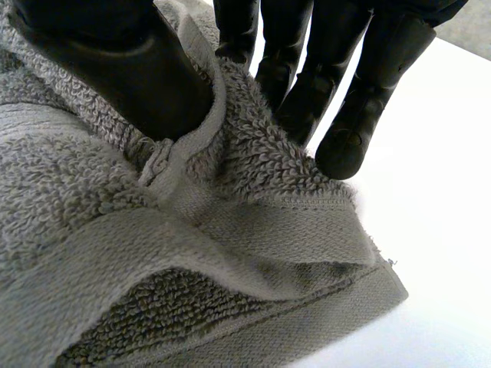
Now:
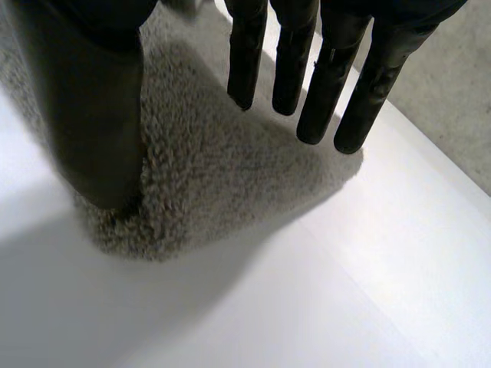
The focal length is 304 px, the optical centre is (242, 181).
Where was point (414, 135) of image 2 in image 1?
[479, 65]
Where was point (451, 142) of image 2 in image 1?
out of view
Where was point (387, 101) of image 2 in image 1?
[437, 39]
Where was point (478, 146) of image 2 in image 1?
out of view
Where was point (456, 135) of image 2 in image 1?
out of view
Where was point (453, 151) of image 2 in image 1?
out of view
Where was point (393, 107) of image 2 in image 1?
[445, 43]
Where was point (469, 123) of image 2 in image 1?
out of view
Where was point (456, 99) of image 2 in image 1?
out of view
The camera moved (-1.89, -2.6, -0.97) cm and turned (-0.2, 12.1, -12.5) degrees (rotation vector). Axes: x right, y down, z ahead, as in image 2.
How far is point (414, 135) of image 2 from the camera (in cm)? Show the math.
In image 1: (479, 65)
Lens distortion: small
Without the rotation = (479, 65) rotated by (0.2, -12.1, 12.5) degrees = (406, 120)
Parallax in y = 120 − 135 = -15 px
Pixels from centre = 120 − 181 = -61 px
Depth = (focal length × move down − pixels from centre × move ahead) / parallax = (304 × (-2.6) − (-61) × (-0.97)) / (-15) = (-790.4 − 59.17) / (-15) = -849.57 / (-15) = 56.6 cm
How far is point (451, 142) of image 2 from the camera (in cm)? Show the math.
In image 1: out of view, so can't triangulate
Depth by eye ≈ 59.9 cm
